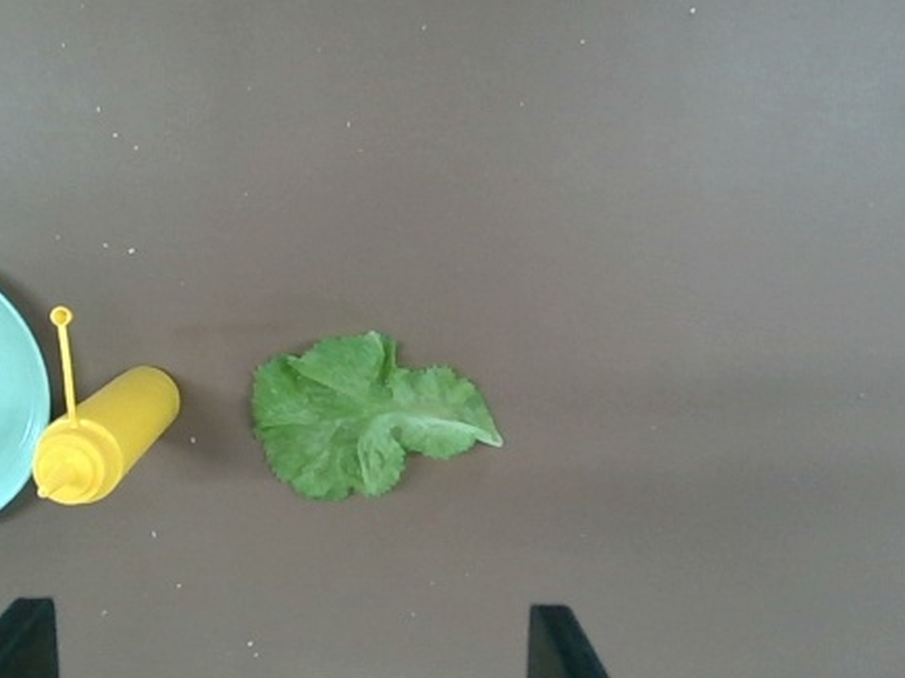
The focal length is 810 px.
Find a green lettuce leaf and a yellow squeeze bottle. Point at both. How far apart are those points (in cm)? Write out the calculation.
Green lettuce leaf: pixel (340, 414), depth: about 54.9 cm
Yellow squeeze bottle: pixel (105, 435), depth: about 41.9 cm
Gap in the image plane: about 12.0 cm
Depth gap = 54.9 - 41.9 = 13.0 cm
Straight-line distance = sqrt(gap in the image plane^2 + depth gap^2) = sqrt(12.0^2 + 13.0^2) = 17.7 cm
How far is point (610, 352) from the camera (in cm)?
54.8
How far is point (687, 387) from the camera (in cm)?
55.0
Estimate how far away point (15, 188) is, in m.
0.539
